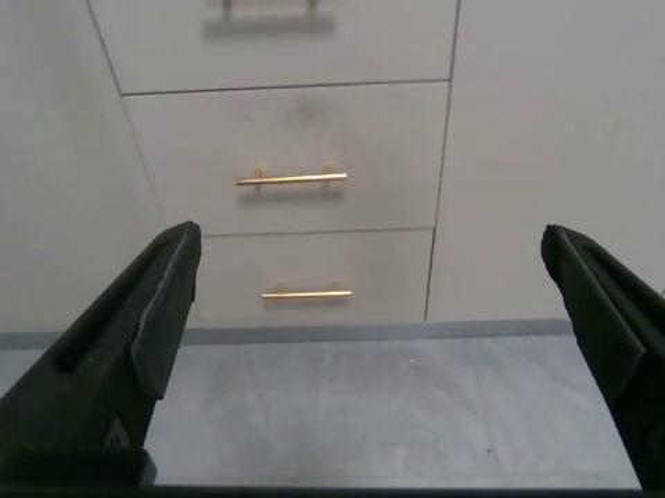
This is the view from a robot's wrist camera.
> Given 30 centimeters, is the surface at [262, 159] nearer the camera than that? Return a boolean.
False
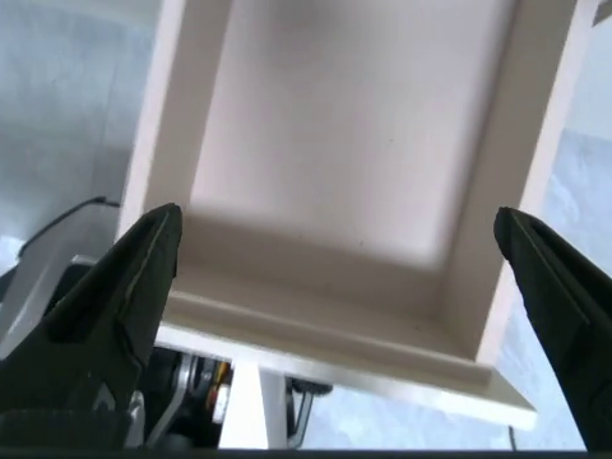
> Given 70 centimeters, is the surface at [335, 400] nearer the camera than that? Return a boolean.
False
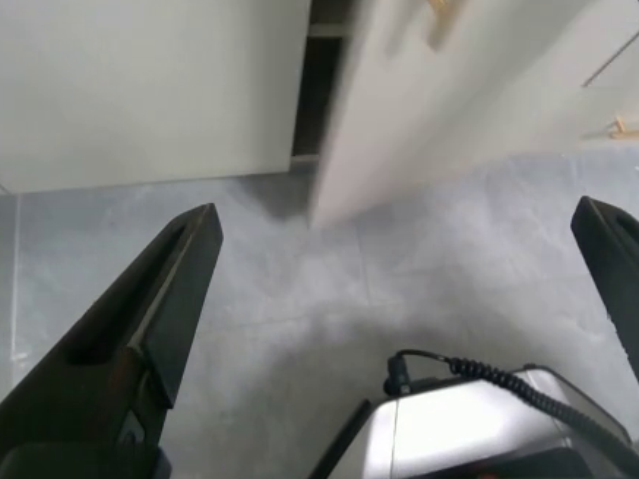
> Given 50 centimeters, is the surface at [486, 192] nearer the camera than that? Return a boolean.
False
